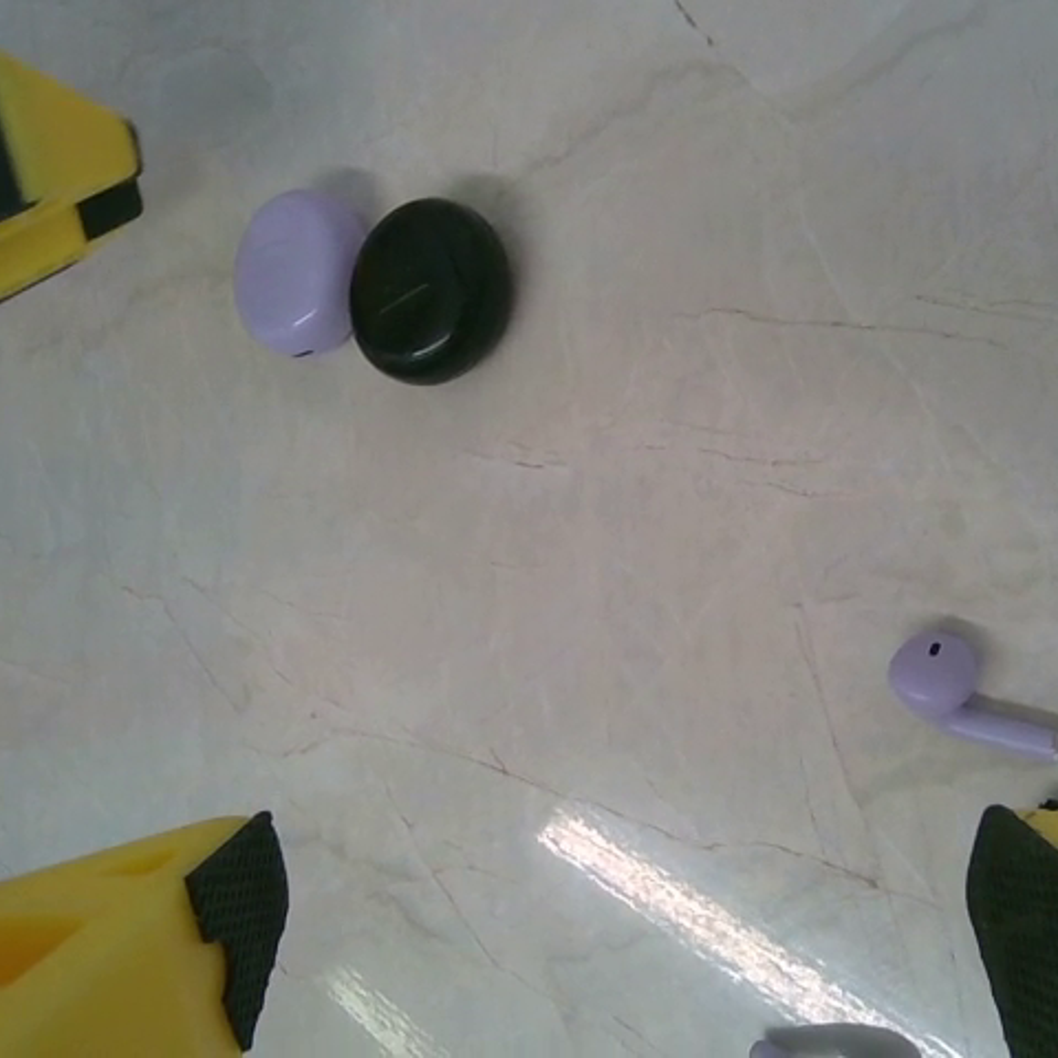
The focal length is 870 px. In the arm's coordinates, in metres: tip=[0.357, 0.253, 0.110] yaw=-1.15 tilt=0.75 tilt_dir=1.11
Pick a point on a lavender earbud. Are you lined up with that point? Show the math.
Lavender earbud: at (933, 673)
Spot straight below the gripper: (867, 739)
Gap right in the picture ≈ 0.015 m
Gap up in the picture ≈ 0.014 m
Picture right, in the arm's axes = (cos(yaw), sin(yaw)) = (cos(-1.15), sin(-1.15)) = (0.408, -0.913)
Picture up, in the arm's axes = (-sin(yaw), cos(yaw)) = (0.913, 0.408)
Move = gap right × picture right + gap up × picture up = 0.015 × (0.408, -0.913) + 0.014 × (0.913, 0.408) = (0.019, -0.008) m
Goal = tip + move = (0.357, 0.253) + (0.019, -0.008) = (0.376, 0.245) m
Distance to move = √(0.019² + (-0.008)²) = 0.021 m
Lined up (within 0.02 m)? 0.021 ≥ 0.02, so no
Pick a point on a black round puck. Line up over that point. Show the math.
Black round puck: at (433, 287)
Spot straight below the gripper: (867, 739)
Gap right in the picture ≈ -0.100 m
Gap up in the picture ≈ 0.109 m
Picture right, in the arm's axes = (cos(yaw), sin(yaw)) = (cos(-1.15), sin(-1.15)) = (0.408, -0.913)
Picture up, in the arm's axes = (-sin(yaw), cos(yaw)) = (0.913, 0.408)
Move = gap right × picture right + gap up × picture up = -0.100 × (0.408, -0.913) + 0.109 × (0.913, 0.408) = (0.059, 0.136) m
Goal = tip + move = (0.357, 0.253) + (0.059, 0.136) = (0.416, 0.389) m
Distance to move = √(0.059² + 0.136²) = 0.148 m
Lined up to begin with (within 0.02 m)? 0.148 ≥ 0.02, so no
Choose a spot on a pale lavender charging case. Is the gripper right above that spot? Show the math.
Pale lavender charging case: at (300, 243)
Spot straight below the gripper: (867, 739)
Gap right in the picture ≈ -0.153 m
Gap up in the picture ≈ 0.133 m
Picture right, in the arm's axes = (cos(yaw), sin(yaw)) = (cos(-1.15), sin(-1.15)) = (0.408, -0.913)
Picture up, in the arm's axes = (-sin(yaw), cos(yaw)) = (0.913, 0.408)
Move = gap right × picture right + gap up × picture up = -0.153 × (0.408, -0.913) + 0.133 × (0.913, 0.408) = (0.059, 0.194) m
Goal = tip + move = (0.357, 0.253) + (0.059, 0.194) = (0.416, 0.447) m
Distance to move = √(0.059² + 0.194²) = 0.203 m
Lined up (within 0.02 m)? 0.203 ≥ 0.02, so no
